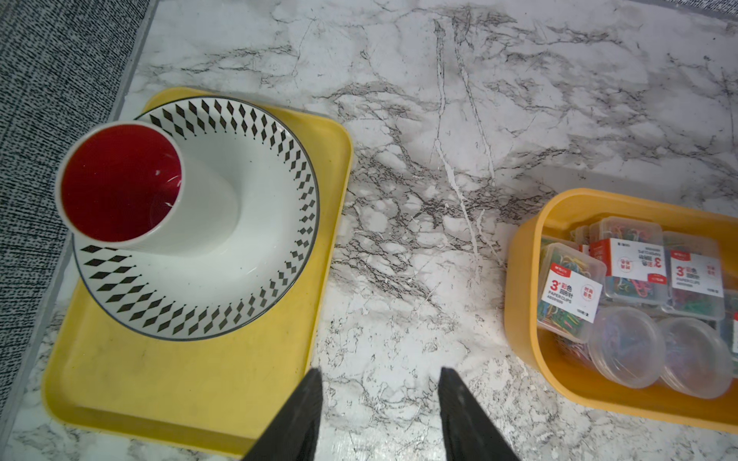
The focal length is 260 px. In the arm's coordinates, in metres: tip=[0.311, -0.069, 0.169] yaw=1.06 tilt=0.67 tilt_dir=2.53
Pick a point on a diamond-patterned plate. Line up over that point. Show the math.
Diamond-patterned plate: at (260, 239)
Going straight down, the gripper lands at: (364, 324)
Gap right in the picture ≈ -0.101 m
Gap up in the picture ≈ 0.075 m
Picture right, in the arm's axes = (cos(yaw), sin(yaw)) = (cos(1.06), sin(1.06)) = (0.489, 0.872)
Picture up, in the arm's axes = (-sin(yaw), cos(yaw)) = (-0.872, 0.489)
Move = gap right × picture right + gap up × picture up = -0.101 × (0.489, 0.872) + 0.075 × (-0.872, 0.489) = (-0.115, -0.051) m
New position = tip + move = (0.311, -0.069) + (-0.115, -0.051) = (0.196, -0.120) m
Length of the move = √((-0.115)² + (-0.051)²) = 0.126 m
Lined up already (within 0.02 m)? 0.126 ≥ 0.02, so no
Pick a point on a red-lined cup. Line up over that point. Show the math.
Red-lined cup: at (119, 183)
Going straight down, the gripper lands at: (364, 324)
Gap right in the picture ≈ -0.190 m
Gap up in the picture ≈ 0.106 m
Picture right, in the arm's axes = (cos(yaw), sin(yaw)) = (cos(1.06), sin(1.06)) = (0.489, 0.872)
Picture up, in the arm's axes = (-sin(yaw), cos(yaw)) = (-0.872, 0.489)
Move = gap right × picture right + gap up × picture up = -0.190 × (0.489, 0.872) + 0.106 × (-0.872, 0.489) = (-0.185, -0.114) m
New position = tip + move = (0.311, -0.069) + (-0.185, -0.114) = (0.126, -0.183) m
Length of the move = √((-0.185)² + (-0.114)²) = 0.217 m
Lined up already (within 0.02 m)? 0.217 ≥ 0.02, so no
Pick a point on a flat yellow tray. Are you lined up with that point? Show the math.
Flat yellow tray: at (180, 379)
Going straight down, the gripper lands at: (364, 324)
Gap right in the picture ≈ -0.165 m
Gap up in the picture ≈ -0.043 m
Picture right, in the arm's axes = (cos(yaw), sin(yaw)) = (cos(1.06), sin(1.06)) = (0.489, 0.872)
Picture up, in the arm's axes = (-sin(yaw), cos(yaw)) = (-0.872, 0.489)
Move = gap right × picture right + gap up × picture up = -0.165 × (0.489, 0.872) + (-0.043) × (-0.872, 0.489) = (-0.043, -0.165) m
New position = tip + move = (0.311, -0.069) + (-0.043, -0.165) = (0.268, -0.234) m
Length of the move = √((-0.043)² + (-0.165)²) = 0.171 m
Lined up (within 0.02 m)? 0.171 ≥ 0.02, so no
